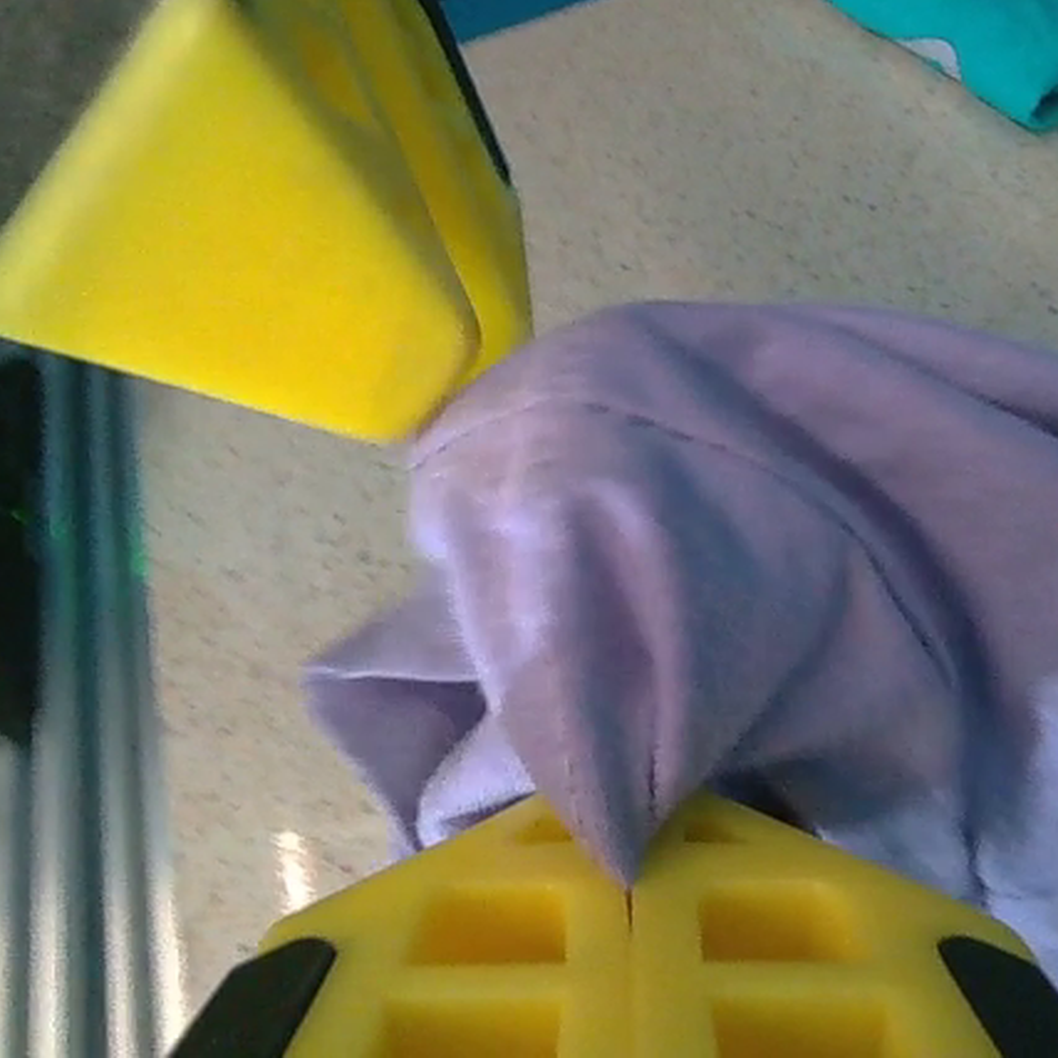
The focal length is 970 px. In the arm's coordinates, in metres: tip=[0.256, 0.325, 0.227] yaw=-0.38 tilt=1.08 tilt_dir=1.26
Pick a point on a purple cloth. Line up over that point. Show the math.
Purple cloth: pixel (974, 593)
Where the gripper would land: (632, 833)
Gap right in the picture ≈ 0.037 m
Gap up in the picture ≈ 0.026 m
Picture right, in the arm's axes = (cos(yaw), sin(yaw)) = (cos(-0.38), sin(-0.38)) = (0.929, -0.371)
Picture up, in the arm's axes = (-sin(yaw), cos(yaw)) = (0.371, 0.929)
Move = gap right * picture right + gap up * picture up = 0.037 * (0.929, -0.371) + 0.026 * (0.371, 0.929) = (0.044, 0.010) m
New position = tip + move = (0.256, 0.325) + (0.044, 0.010) = (0.300, 0.335) m
Length of the move = sqrt(0.044^2 + 0.010^2) = 0.045 m
Lined up already (within 0.02 m)? 0.045 >= 0.02, so no
